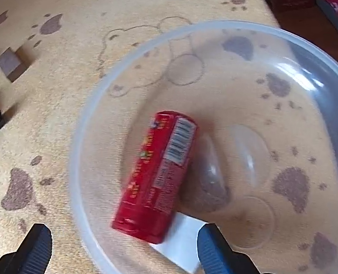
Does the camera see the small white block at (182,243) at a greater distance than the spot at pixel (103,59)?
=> No
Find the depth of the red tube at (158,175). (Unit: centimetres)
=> Looking through the camera, the red tube at (158,175) is about 17.1 cm away.
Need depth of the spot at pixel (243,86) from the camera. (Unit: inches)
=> The spot at pixel (243,86) is at a depth of 8.8 in.
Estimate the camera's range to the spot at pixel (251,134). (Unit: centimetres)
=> Measured from the camera, the spot at pixel (251,134) is 20.2 cm away.
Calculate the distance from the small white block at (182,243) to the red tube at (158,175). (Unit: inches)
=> The small white block at (182,243) and the red tube at (158,175) sit about 1.8 in from each other.
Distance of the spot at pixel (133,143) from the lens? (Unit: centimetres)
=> The distance from the camera to the spot at pixel (133,143) is 21.9 cm.
